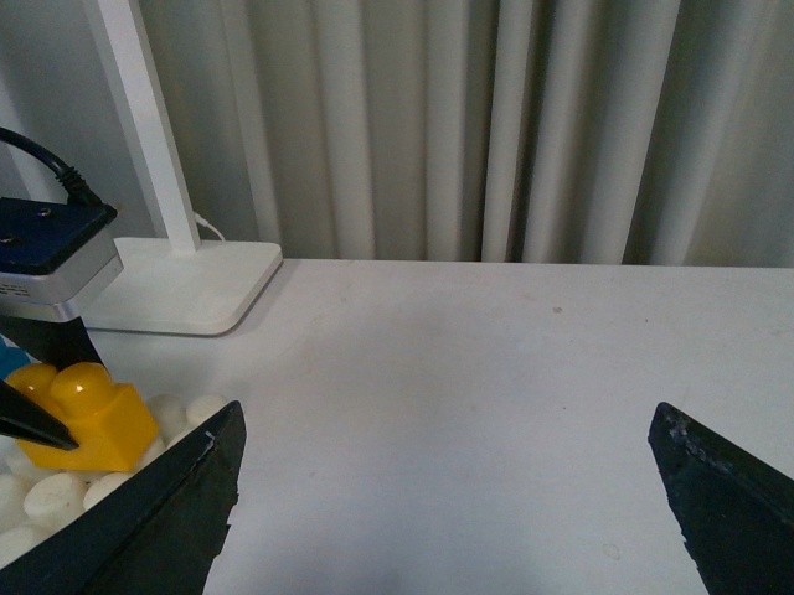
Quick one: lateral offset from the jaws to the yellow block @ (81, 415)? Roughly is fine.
6 in to the left
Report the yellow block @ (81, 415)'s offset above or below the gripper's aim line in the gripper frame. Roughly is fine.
4 in down
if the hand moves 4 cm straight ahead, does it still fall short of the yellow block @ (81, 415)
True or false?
True
